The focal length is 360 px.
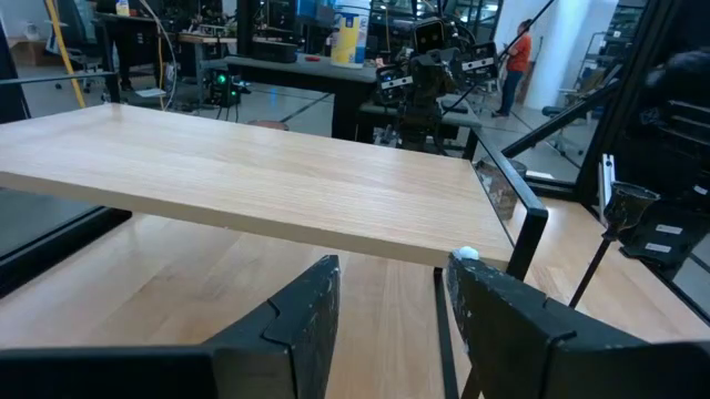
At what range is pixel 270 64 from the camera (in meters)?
1.062

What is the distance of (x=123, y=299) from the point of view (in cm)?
33.1

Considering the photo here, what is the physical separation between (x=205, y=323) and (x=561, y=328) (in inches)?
12.58

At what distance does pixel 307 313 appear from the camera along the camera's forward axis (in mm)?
69

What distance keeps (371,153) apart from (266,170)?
4.44 inches

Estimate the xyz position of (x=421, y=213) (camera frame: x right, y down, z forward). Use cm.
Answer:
(4.2, 0.7, 23.8)

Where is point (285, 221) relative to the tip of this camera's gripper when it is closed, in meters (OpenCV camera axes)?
(-0.051, -0.009, 0.096)

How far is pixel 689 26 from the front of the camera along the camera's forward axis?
58.1 cm

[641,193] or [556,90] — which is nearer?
[641,193]

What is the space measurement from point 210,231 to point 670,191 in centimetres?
85.8

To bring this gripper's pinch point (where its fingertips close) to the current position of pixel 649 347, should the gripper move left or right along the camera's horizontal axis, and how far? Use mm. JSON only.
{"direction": "right", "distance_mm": 23}

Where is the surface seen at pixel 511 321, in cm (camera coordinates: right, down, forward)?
(3.0, 2.3, 7.0)

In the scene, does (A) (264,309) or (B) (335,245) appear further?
(B) (335,245)

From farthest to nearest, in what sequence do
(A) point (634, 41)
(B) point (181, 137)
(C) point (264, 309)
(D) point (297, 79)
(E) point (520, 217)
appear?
(D) point (297, 79)
(A) point (634, 41)
(B) point (181, 137)
(E) point (520, 217)
(C) point (264, 309)

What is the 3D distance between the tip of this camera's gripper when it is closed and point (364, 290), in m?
0.288

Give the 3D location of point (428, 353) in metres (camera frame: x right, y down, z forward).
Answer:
(0.063, 0.134, 0.320)

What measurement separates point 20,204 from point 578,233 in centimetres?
77.6

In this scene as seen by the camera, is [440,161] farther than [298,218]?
Yes

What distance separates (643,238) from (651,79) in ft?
1.039

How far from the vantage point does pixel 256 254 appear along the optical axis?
422mm

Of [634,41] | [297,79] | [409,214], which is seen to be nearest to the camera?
[409,214]

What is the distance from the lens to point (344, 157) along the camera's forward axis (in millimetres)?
326

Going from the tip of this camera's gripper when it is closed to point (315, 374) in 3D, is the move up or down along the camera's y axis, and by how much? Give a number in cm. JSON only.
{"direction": "down", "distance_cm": 1.7}

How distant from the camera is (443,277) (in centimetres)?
42.0

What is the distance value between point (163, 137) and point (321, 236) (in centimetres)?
20.0

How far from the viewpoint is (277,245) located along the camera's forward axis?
0.444 meters

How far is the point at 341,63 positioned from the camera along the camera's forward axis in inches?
45.45
